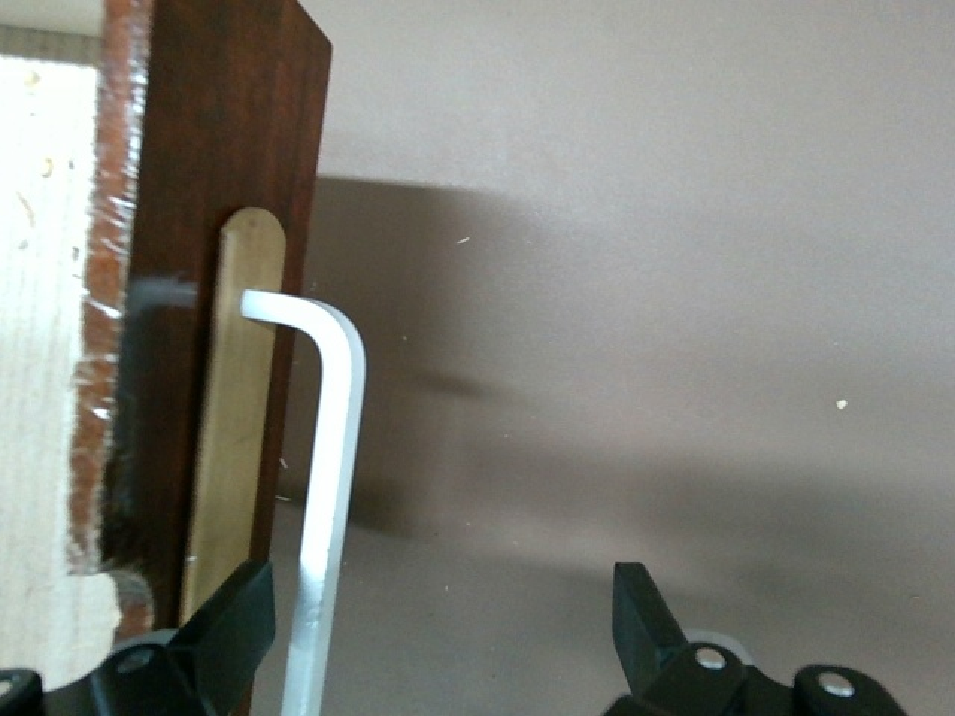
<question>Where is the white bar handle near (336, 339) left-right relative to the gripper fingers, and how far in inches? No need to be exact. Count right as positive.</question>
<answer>-1</answer>
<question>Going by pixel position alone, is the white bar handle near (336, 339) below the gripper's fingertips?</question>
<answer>no</answer>
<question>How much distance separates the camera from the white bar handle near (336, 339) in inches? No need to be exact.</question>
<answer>6</answer>
